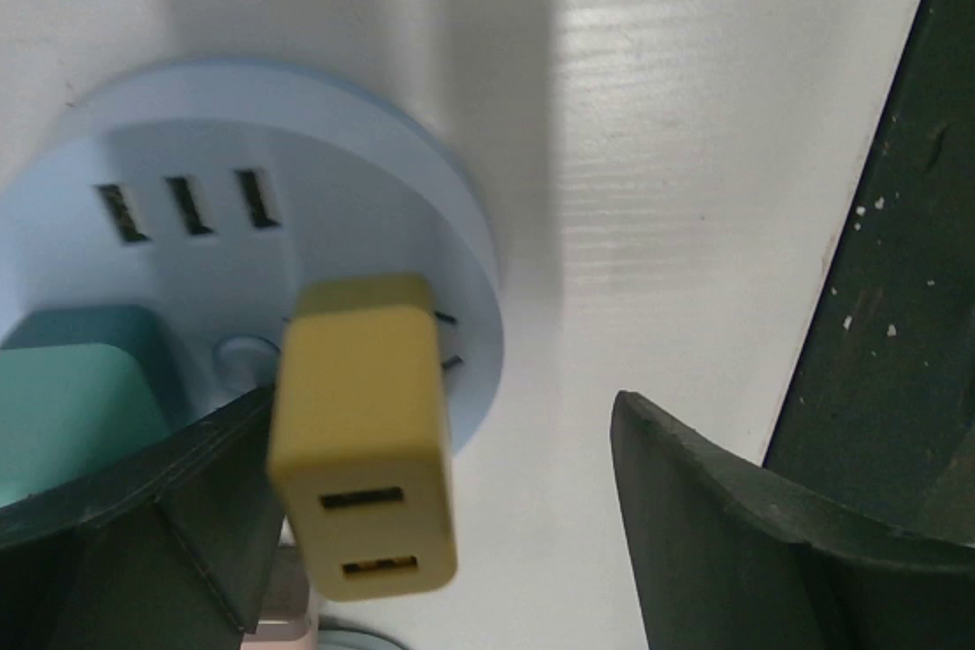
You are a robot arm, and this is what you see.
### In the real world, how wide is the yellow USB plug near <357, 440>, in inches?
Something like 1.0 inches.

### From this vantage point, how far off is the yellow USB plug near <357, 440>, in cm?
Its depth is about 9.8 centimeters.

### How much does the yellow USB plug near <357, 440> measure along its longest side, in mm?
57 millimeters, roughly.

